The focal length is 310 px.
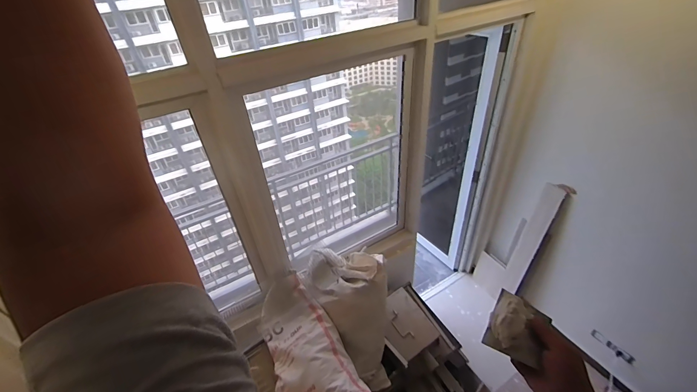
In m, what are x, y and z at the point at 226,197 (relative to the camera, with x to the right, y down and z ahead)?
(-0.489, 0.008, 1.256)

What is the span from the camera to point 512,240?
7.589 ft

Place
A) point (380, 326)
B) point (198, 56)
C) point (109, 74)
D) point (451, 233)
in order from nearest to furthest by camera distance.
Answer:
point (109, 74)
point (198, 56)
point (380, 326)
point (451, 233)

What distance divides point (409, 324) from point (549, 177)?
1.205 m

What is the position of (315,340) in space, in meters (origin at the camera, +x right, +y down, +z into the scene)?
(-0.147, 0.645, 1.393)

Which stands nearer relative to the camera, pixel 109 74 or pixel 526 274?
pixel 109 74

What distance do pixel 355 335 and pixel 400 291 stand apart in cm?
33.2

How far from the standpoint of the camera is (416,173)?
1.787m

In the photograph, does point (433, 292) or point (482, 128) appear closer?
point (482, 128)

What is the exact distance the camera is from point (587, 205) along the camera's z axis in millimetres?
1718

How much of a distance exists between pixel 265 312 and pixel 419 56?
139.4cm

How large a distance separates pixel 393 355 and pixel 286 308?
1.858ft

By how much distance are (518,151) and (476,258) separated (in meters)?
1.040

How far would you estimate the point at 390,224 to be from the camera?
2.018 metres

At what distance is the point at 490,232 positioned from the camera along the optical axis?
241.8 cm

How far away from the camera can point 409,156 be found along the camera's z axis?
67.24 inches

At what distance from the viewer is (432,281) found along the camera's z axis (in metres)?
2.770

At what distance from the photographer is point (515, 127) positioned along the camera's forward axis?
76.73 inches

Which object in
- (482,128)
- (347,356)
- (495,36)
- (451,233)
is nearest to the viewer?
(347,356)

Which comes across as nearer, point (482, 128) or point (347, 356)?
point (347, 356)

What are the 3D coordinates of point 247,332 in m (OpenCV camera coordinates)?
(-0.519, 0.698, 1.602)

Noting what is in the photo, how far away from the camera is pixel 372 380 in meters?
1.443

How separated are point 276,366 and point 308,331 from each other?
19.9 centimetres
